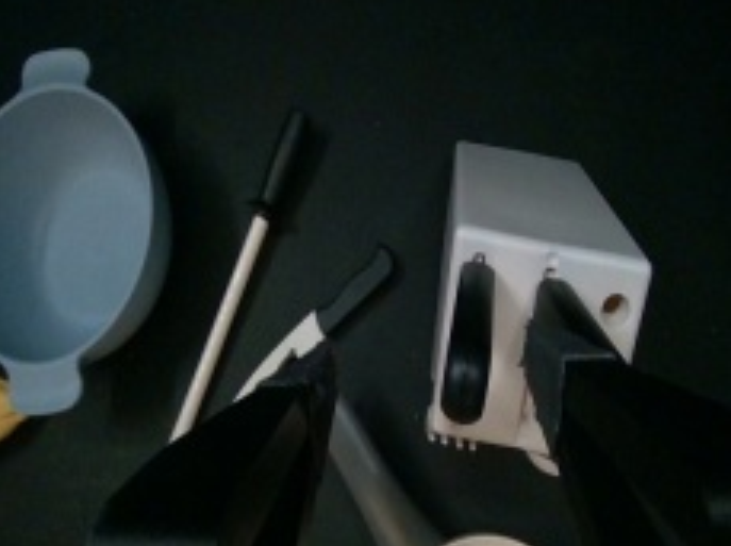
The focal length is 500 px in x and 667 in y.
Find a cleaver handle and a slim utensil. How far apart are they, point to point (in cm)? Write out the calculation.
Cleaver handle: pixel (470, 340), depth ≈ 14.0 cm
Slim utensil: pixel (237, 276), depth ≈ 31.0 cm
Difference in the image plane ≈ 12.4 cm
Depth difference = 31.0 − 14.0 = 17.0 cm
Straight-line distance = √(difference in the image plane² + depth difference²) = √(12.4² + 17.0²) = 21.0 cm
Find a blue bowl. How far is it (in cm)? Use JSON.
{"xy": [68, 209], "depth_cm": 32.6}
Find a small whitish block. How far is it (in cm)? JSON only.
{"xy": [557, 266], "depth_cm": 17.6}
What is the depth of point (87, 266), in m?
0.321
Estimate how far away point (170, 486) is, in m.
0.079
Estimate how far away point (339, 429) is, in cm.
27.1
